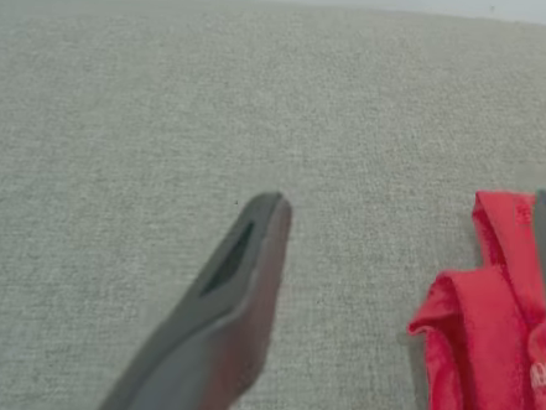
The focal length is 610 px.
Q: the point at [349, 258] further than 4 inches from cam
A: Yes.
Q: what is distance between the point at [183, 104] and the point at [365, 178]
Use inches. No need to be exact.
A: 4 inches.
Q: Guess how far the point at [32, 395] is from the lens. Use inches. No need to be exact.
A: 8 inches.
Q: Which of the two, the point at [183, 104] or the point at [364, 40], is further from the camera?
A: The point at [364, 40].
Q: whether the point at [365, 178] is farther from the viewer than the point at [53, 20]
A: No.
